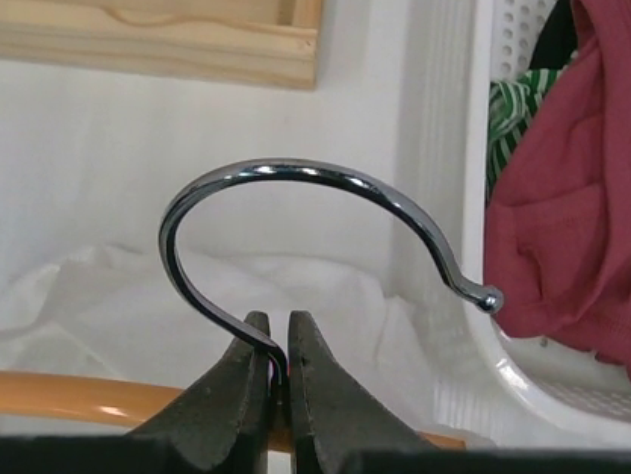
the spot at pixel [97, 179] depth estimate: 0.376 meters
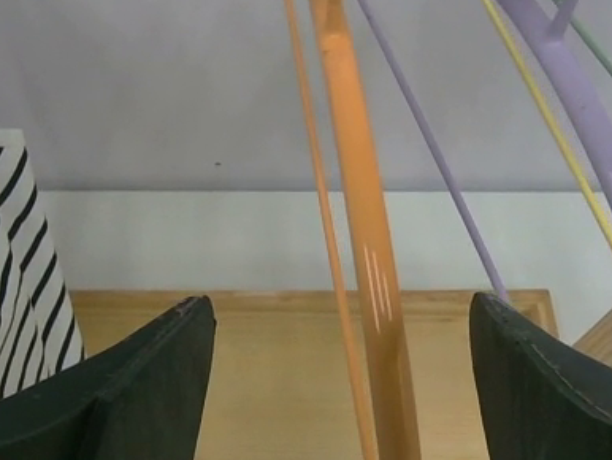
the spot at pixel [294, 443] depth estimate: 0.604 meters
